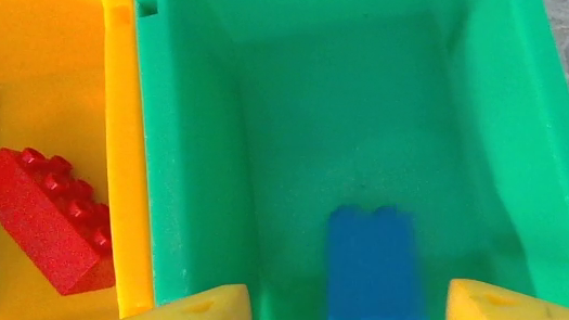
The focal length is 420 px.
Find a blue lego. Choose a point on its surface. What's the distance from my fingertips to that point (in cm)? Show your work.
Where the fingertips would meet: at (349, 302), depth ≈ 9.3 cm
Blue lego: at (376, 296), depth ≈ 15.2 cm
Forward = object depth - fingertip depth = 15.2 - 9.3 = 5.9 cm
Right of the fingertips ≈ 1.0 cm
Down from the fingertips ≈ 2.0 cm
Straight-line distance = √(forward² + right² + down²) = √(5.9² + 1.0² + 2.0²) = 6.3 cm
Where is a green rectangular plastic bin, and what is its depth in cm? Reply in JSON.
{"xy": [347, 47], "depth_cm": 20.1}
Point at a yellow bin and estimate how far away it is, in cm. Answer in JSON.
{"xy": [67, 71], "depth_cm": 19.9}
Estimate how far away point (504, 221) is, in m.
0.159
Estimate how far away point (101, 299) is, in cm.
18.4
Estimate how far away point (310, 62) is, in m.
0.200
